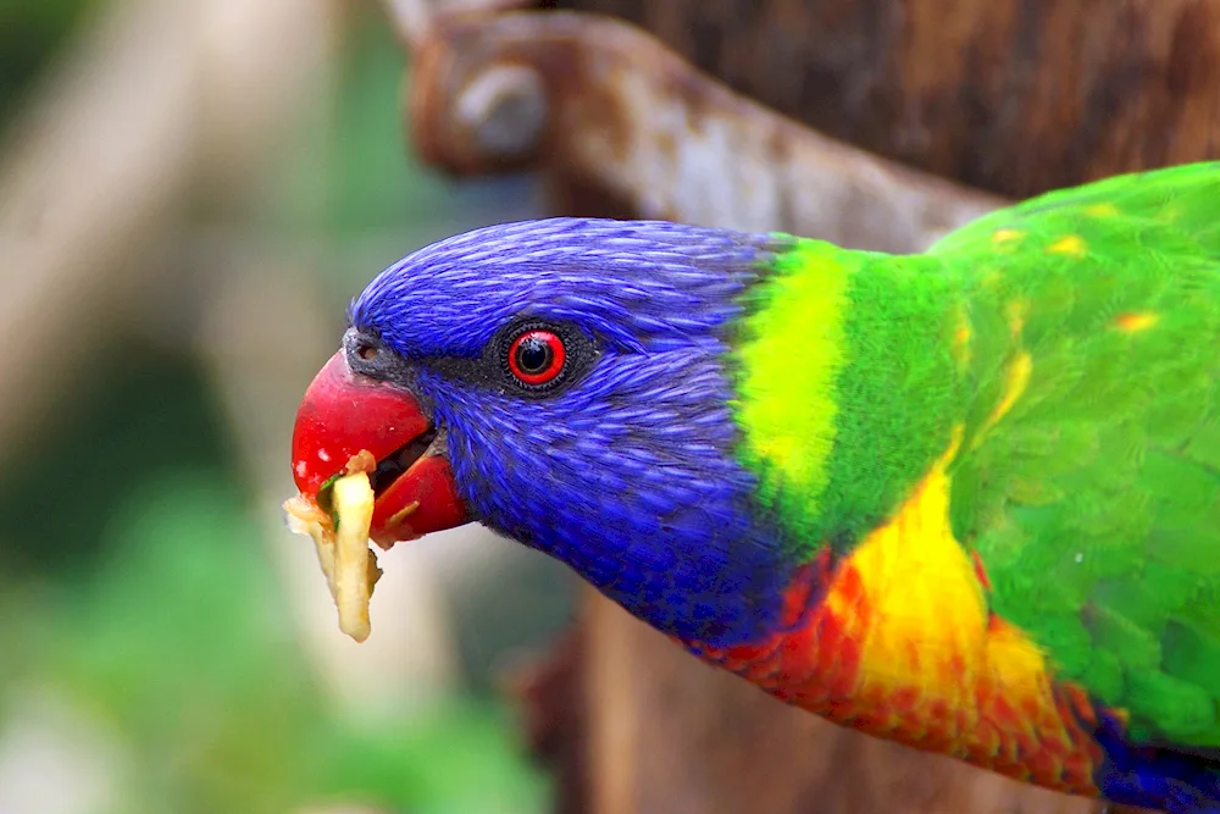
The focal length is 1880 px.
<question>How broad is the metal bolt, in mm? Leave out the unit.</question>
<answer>12</answer>
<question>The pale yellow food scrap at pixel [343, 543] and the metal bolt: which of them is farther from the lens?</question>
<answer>metal bolt</answer>
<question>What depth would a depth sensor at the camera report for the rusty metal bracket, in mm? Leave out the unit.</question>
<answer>234</answer>
